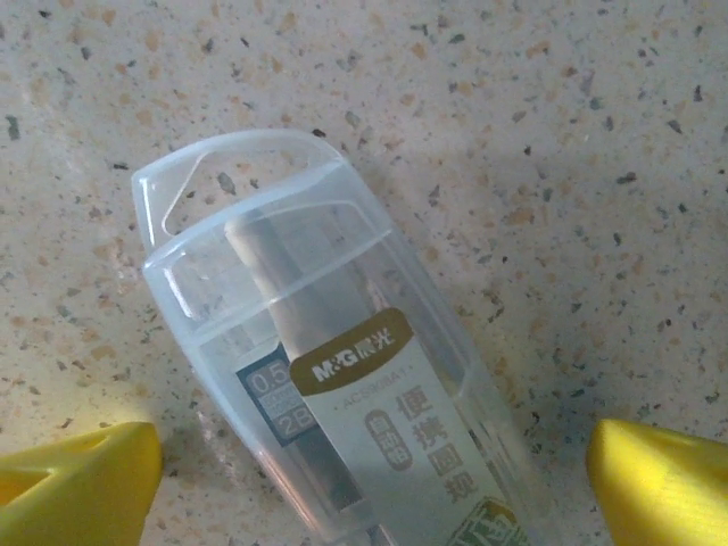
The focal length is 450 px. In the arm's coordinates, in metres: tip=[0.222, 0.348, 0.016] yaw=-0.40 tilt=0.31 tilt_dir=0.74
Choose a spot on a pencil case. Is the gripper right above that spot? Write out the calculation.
Pencil case: pixel (341, 398)
Going straight down, the gripper lands at: (372, 442)
Error right in the image ~ -0.006 m
Error up in the image ~ 0.018 m
Image right, in the arm's axes = (cos(yaw), sin(yaw)) = (cos(-0.40), sin(-0.40)) = (0.921, -0.389)
Image up, in the arm's axes = (-sin(yaw), cos(yaw)) = (0.389, 0.921)
Move = error right * image right + error up * image up = -0.006 * (0.921, -0.389) + 0.018 * (0.389, 0.921) = (0.001, 0.019) m
Target = tip + move = (0.222, 0.348) + (0.001, 0.019) = (0.223, 0.367) m
Length of the move = sqrt(0.001**2 + 0.019**2) = 0.019 m
Lined up (within 0.02 m)? 0.019 < 0.02, so yes
